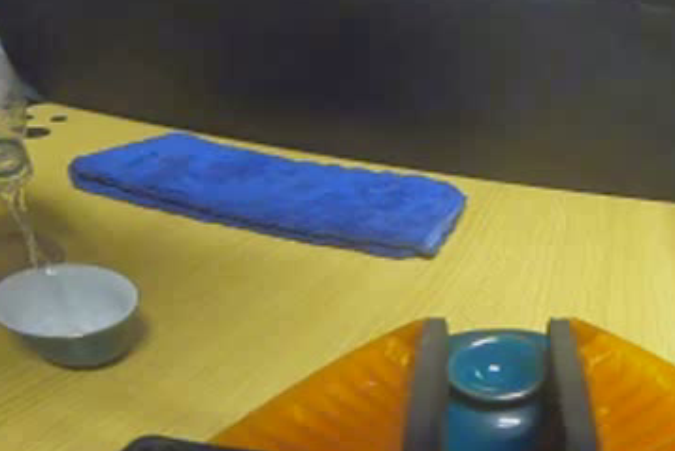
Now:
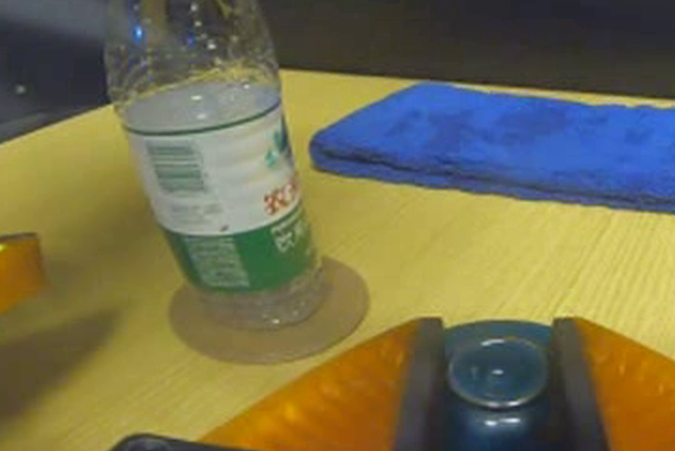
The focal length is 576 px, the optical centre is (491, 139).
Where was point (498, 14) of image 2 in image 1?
[233, 83]
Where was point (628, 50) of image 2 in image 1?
[325, 118]
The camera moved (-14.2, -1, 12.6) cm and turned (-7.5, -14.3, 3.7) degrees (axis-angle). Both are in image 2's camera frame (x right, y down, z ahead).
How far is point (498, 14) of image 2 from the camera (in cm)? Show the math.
Same point in image 1: (233, 83)
Lens distortion: too large to triangulate
Estimated depth ≈ 47.8 cm
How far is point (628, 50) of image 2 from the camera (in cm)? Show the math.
Same point in image 1: (325, 118)
Lens distortion: too large to triangulate
Estimated depth ≈ 46.0 cm
